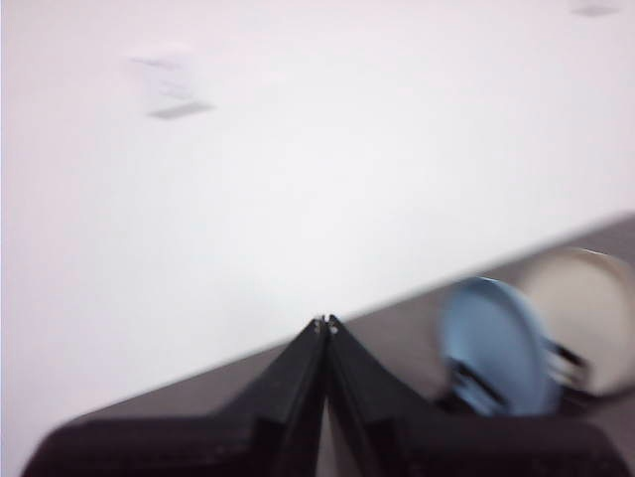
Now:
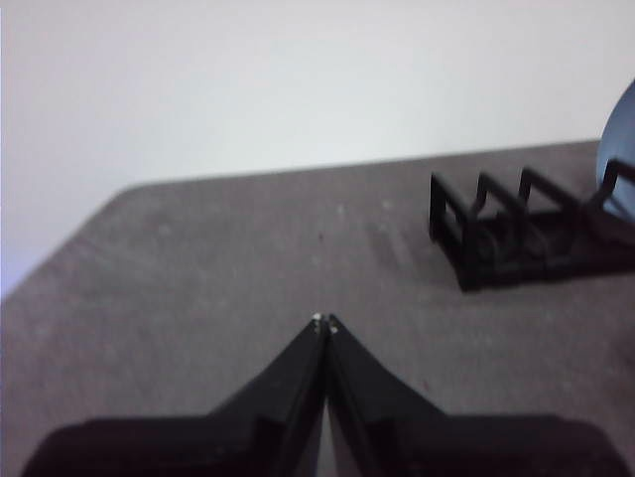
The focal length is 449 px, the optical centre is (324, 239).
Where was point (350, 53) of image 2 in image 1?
[240, 268]
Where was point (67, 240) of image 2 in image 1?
out of view
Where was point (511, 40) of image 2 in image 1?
[365, 230]
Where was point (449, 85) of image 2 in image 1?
[327, 271]
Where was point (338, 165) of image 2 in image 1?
[249, 355]
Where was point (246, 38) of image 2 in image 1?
[146, 279]
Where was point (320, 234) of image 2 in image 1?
hidden
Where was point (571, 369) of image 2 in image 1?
out of view
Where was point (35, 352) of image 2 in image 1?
out of view
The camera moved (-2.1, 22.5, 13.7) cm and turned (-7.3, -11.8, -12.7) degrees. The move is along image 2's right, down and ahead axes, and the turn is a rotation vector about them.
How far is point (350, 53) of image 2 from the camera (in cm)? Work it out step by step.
Same point in image 1: (240, 268)
Lens distortion: small
With the camera's turn undone = (240, 268) rotated by (7.3, 11.8, 12.7) degrees = (335, 202)
Disparity in y = 202 - 53 = 149 px
Pixels from centre = 202 - 239 = -37 px
Depth = (focal length * move down - pixels from centre * move ahead) / disparity = (449 * 22.5 - (-37) * 13.7) / 149 = (10102.5 - (-506.9)) / 149 = 10609.4 / 149 = 71.2 cm
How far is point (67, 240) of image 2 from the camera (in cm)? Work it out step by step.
Same point in image 1: out of view, so can't triangulate
Estimated depth ≈ 59.9 cm
